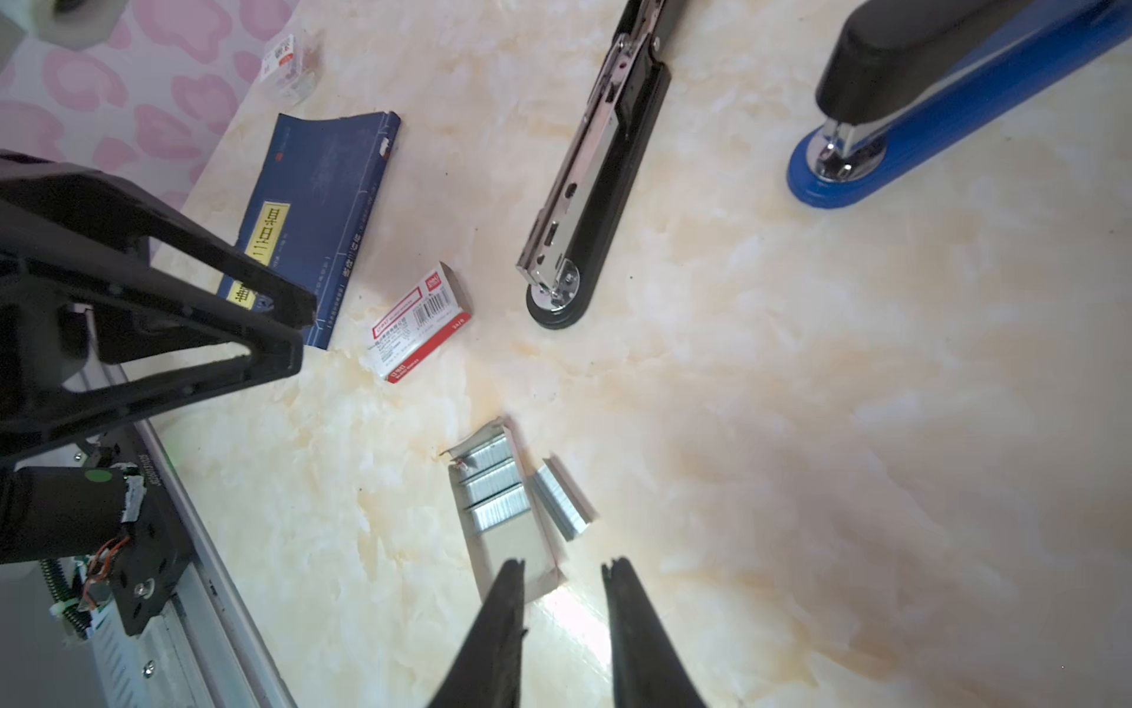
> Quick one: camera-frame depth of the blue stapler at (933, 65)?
12.2cm.
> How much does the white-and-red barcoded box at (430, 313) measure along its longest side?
Roughly 7.2cm at its longest.
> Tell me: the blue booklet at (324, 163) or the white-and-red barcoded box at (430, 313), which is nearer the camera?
Should be the white-and-red barcoded box.
